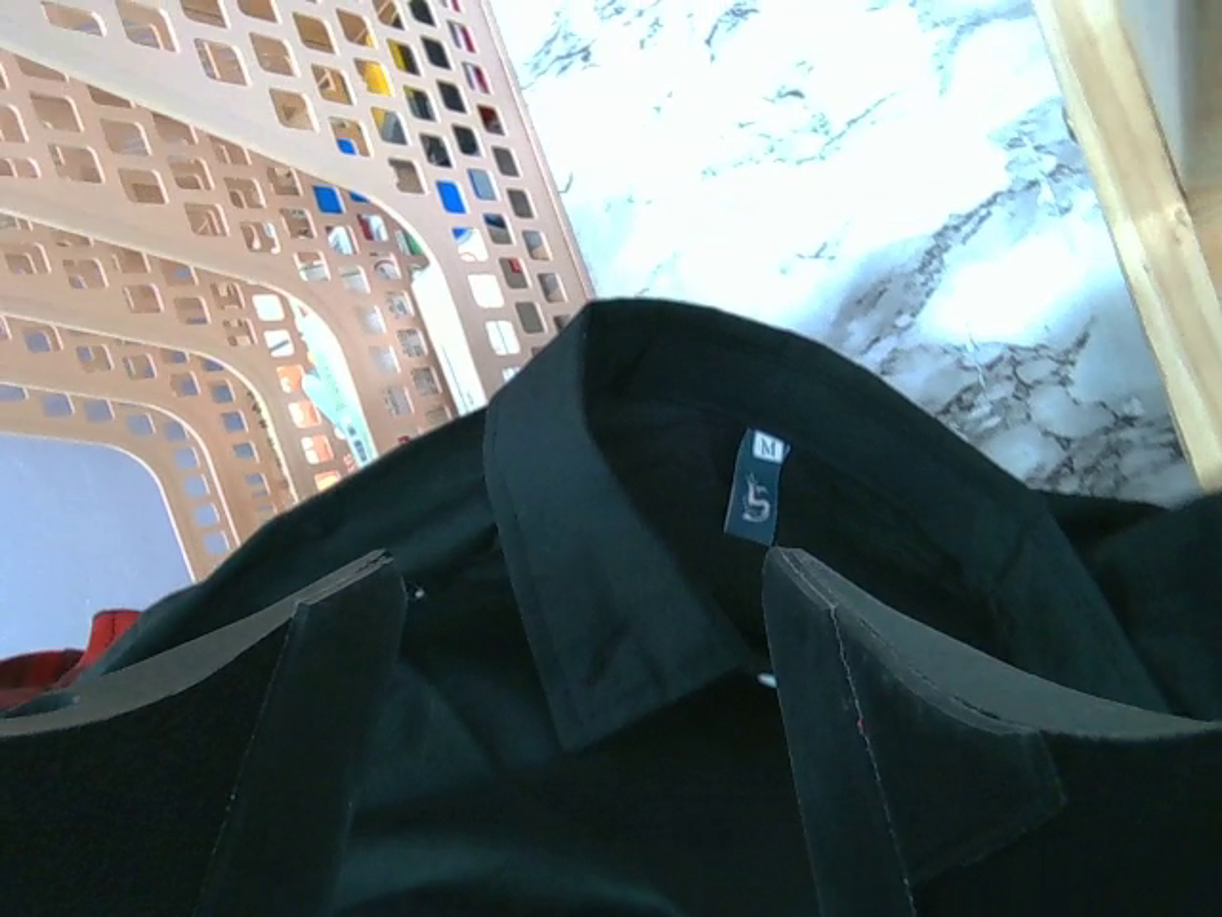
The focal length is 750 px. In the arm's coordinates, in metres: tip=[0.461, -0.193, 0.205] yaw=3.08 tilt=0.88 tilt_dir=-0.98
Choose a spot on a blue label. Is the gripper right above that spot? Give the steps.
Blue label: pixel (751, 505)
Spot straight below the gripper: (810, 461)
Gap right in the picture ≈ -0.011 m
Gap up in the picture ≈ -0.013 m
Picture right, in the arm's axes = (cos(yaw), sin(yaw)) = (cos(3.08), sin(3.08)) = (-0.998, 0.062)
Picture up, in the arm's axes = (-sin(yaw), cos(yaw)) = (-0.062, -0.998)
Move = gap right × picture right + gap up × picture up = -0.011 × (-0.998, 0.062) + (-0.013) × (-0.062, -0.998) = (0.012, 0.012) m
Goal = tip + move = (0.461, -0.193) + (0.012, 0.012) = (0.473, -0.181) m
Length of the move = √(0.012² + 0.012²) = 0.017 m
Lined up (within 0.02 m)? 0.017 < 0.02, so yes
